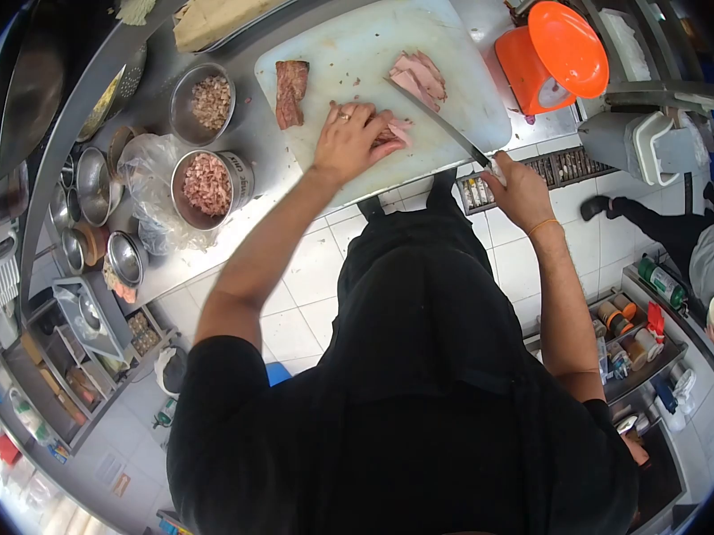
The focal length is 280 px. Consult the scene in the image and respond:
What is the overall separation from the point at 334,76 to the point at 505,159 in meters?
0.317

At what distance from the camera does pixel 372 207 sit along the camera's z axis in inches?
53.58

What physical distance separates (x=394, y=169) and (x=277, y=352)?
1.749m

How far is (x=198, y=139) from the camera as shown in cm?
50.4

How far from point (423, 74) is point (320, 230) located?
44.88 inches

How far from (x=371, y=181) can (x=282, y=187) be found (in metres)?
0.184

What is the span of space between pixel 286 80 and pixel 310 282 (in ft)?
4.211

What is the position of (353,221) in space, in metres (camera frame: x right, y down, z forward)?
(-0.017, -0.236, 1.403)

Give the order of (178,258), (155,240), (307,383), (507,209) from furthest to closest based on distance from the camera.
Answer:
(178,258)
(155,240)
(507,209)
(307,383)

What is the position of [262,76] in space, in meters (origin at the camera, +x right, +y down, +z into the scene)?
(-0.174, -0.358, 0.398)

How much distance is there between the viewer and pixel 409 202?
52.92 inches

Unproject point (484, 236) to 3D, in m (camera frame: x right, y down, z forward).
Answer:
(0.683, -0.168, 1.349)

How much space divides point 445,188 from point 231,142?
3.128 ft

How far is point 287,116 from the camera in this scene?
1.339ft

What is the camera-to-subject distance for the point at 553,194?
1227 mm

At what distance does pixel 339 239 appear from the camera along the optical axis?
145.4 centimetres

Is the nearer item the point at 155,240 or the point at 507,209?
the point at 507,209

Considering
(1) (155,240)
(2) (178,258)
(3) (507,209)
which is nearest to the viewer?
(3) (507,209)

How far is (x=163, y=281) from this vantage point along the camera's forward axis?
0.673 metres

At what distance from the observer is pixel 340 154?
0.399m

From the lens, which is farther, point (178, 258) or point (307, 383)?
point (178, 258)

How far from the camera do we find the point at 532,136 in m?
0.414

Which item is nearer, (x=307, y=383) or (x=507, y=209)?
(x=307, y=383)
